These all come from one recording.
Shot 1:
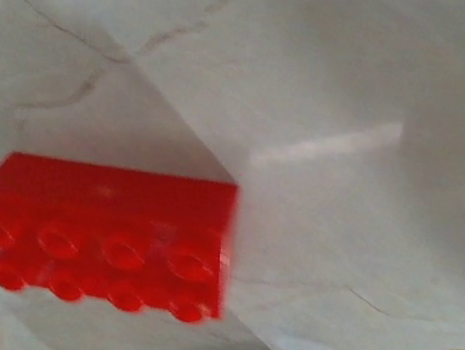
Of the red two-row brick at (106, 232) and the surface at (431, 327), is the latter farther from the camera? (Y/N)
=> Y
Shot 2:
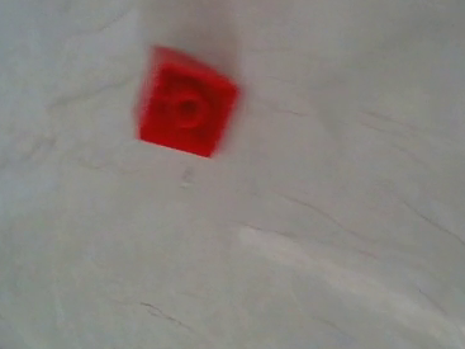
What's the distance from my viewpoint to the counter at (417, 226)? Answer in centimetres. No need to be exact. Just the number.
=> 17
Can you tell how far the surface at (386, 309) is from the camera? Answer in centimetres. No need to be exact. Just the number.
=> 18
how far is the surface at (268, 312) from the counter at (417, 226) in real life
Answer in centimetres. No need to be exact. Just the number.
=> 8
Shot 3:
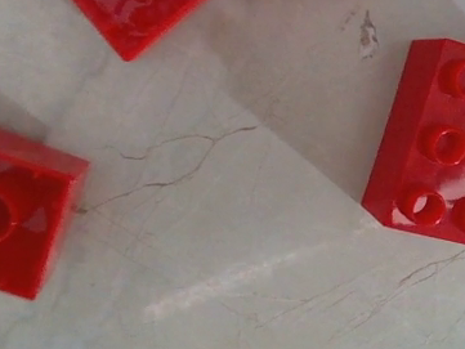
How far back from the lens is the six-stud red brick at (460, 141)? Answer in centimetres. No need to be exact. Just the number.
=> 12
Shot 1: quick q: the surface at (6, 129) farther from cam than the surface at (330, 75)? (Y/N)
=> Y
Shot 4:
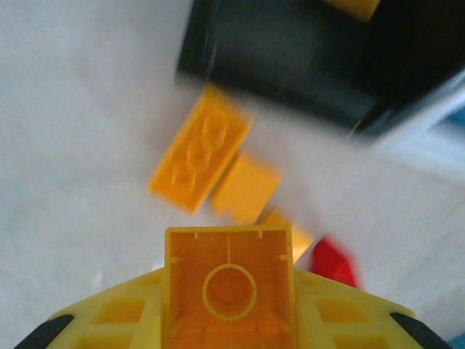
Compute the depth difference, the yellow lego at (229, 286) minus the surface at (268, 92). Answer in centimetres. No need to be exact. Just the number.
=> -7
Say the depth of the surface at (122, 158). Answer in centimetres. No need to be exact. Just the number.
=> 17
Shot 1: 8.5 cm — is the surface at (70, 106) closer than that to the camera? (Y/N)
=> N
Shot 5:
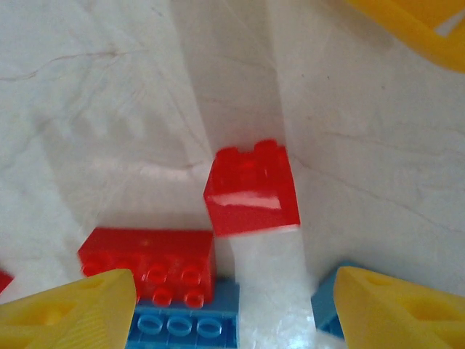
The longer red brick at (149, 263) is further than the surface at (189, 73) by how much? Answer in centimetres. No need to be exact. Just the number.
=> 2
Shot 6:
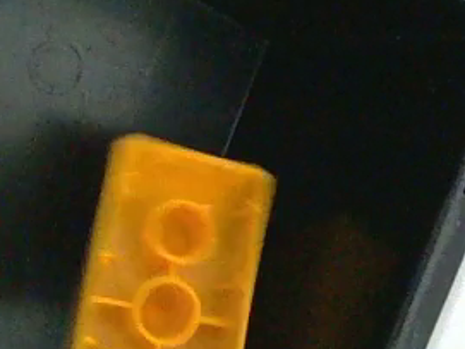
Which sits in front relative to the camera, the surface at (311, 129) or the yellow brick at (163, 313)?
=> yellow brick at (163, 313)
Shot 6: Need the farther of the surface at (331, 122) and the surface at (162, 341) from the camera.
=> surface at (331, 122)
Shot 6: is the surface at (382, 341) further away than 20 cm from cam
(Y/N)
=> N
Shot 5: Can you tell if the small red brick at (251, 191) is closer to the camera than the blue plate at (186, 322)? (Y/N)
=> Y
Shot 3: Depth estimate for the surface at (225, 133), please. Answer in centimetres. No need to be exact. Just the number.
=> 14
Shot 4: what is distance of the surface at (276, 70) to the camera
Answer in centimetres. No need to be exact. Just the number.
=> 14
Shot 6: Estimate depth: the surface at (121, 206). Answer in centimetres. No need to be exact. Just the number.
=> 13
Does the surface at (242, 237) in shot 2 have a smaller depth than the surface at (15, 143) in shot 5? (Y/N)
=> N
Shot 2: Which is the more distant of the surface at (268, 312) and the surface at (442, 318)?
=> surface at (268, 312)
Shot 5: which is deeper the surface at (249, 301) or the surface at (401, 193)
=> surface at (249, 301)
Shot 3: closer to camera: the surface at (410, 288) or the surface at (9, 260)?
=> surface at (9, 260)
